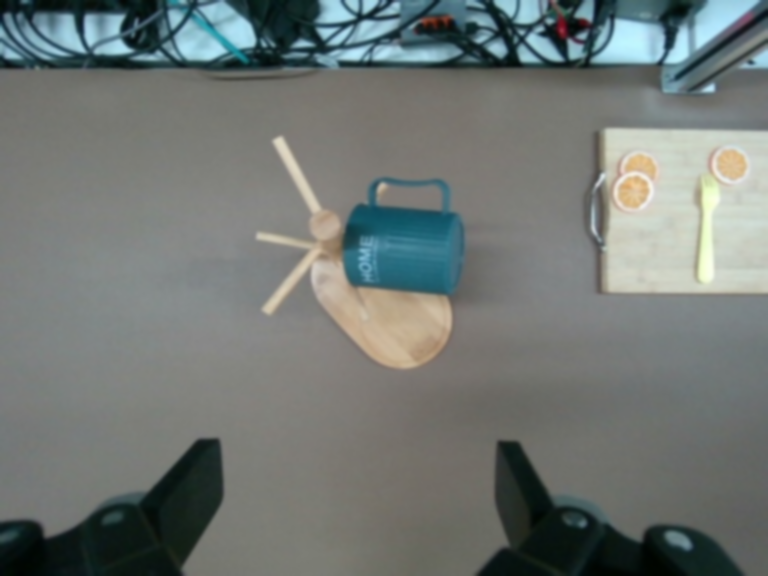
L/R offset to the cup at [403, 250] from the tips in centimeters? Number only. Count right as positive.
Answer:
+2.4
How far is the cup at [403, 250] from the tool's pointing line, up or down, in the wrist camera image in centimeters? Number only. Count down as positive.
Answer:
-7.8
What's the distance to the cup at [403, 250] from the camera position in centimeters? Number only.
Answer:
40.9
